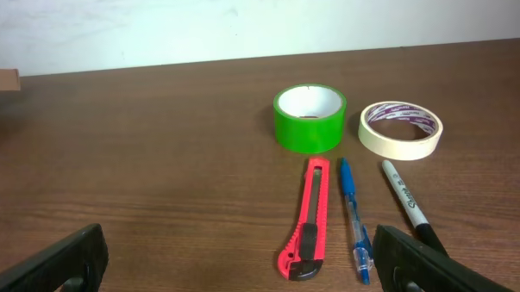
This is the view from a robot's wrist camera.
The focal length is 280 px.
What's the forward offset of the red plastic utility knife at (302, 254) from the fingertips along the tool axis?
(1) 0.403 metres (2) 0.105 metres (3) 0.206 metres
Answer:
2
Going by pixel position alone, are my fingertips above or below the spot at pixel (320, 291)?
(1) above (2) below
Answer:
1
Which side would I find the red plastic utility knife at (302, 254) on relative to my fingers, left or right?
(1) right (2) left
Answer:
1
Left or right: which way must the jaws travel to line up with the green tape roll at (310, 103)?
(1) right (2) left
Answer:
1
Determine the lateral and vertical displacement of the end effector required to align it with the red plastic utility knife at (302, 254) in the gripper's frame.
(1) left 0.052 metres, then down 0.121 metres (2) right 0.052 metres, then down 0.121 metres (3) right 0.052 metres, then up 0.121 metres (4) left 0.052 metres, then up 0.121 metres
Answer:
2
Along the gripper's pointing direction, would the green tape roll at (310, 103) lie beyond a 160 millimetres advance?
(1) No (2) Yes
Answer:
2
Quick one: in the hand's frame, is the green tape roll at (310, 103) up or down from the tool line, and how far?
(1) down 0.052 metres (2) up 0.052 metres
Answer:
1
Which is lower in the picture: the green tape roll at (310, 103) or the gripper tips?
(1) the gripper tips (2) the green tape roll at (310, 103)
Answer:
1
